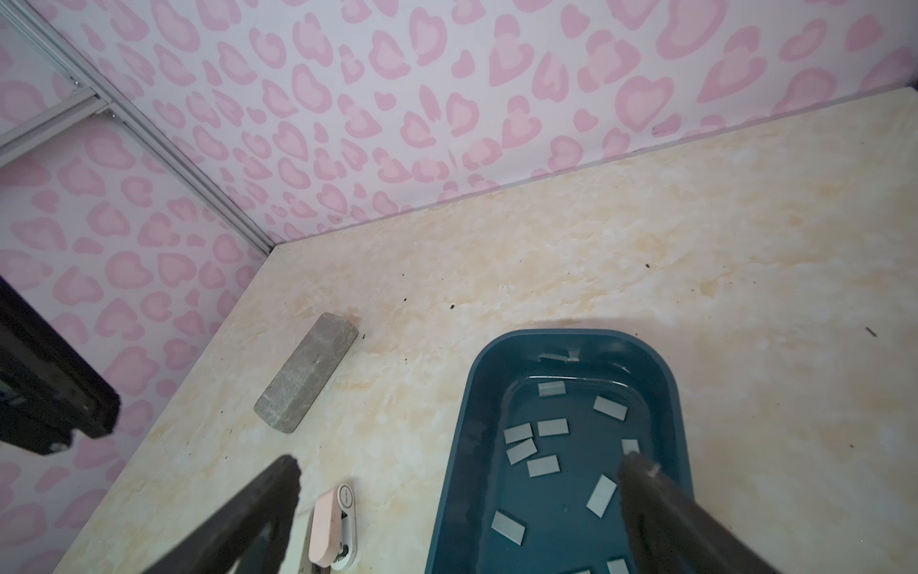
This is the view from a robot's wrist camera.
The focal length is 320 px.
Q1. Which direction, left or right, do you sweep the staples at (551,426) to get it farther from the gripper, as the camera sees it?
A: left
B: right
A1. B

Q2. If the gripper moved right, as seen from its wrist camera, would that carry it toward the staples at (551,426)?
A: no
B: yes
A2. B

